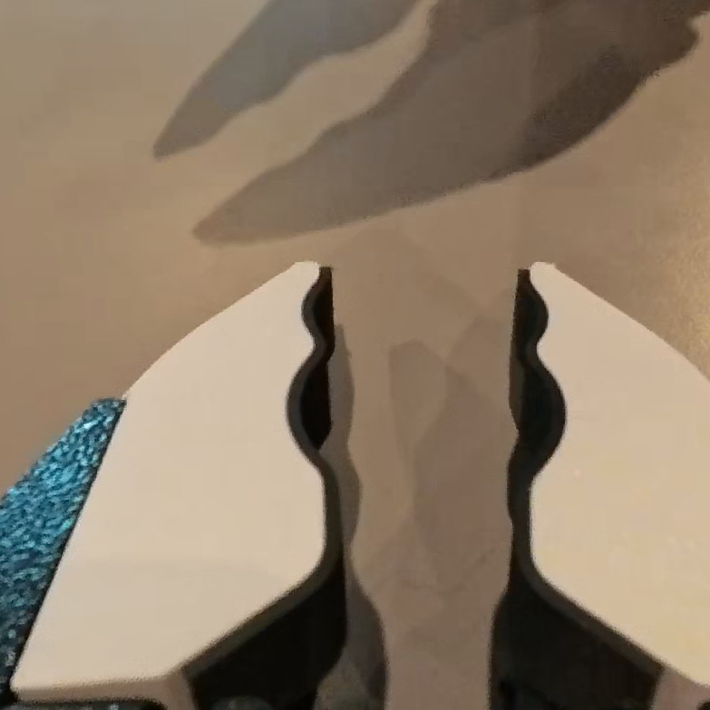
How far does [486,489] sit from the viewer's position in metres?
0.141

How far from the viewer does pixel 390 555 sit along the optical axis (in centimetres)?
14.6

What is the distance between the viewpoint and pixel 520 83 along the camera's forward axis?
0.163 meters

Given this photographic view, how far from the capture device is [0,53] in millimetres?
240

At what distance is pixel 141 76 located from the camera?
0.698ft

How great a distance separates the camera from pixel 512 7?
0.170 m
